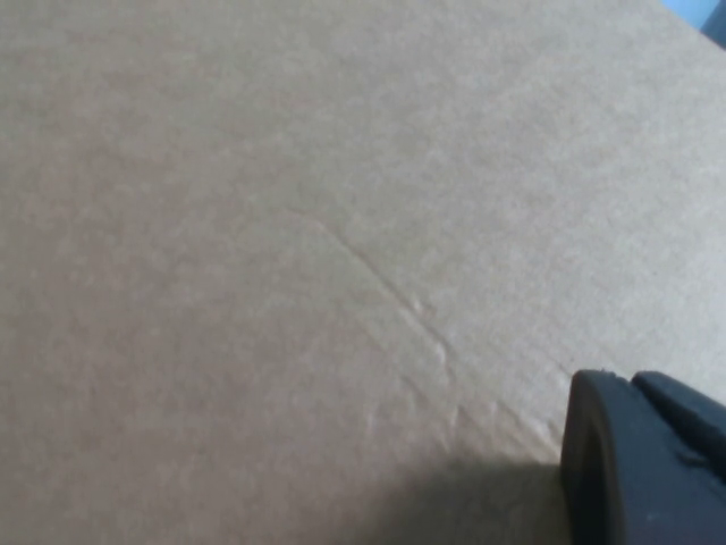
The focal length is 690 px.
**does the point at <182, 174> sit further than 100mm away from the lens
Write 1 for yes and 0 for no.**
1

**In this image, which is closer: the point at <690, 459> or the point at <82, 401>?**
The point at <690, 459>.

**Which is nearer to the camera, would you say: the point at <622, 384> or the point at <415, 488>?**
The point at <622, 384>.

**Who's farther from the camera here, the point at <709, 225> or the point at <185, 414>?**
The point at <709, 225>.

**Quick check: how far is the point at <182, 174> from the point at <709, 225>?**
163mm.

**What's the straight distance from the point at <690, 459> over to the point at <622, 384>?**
24mm.

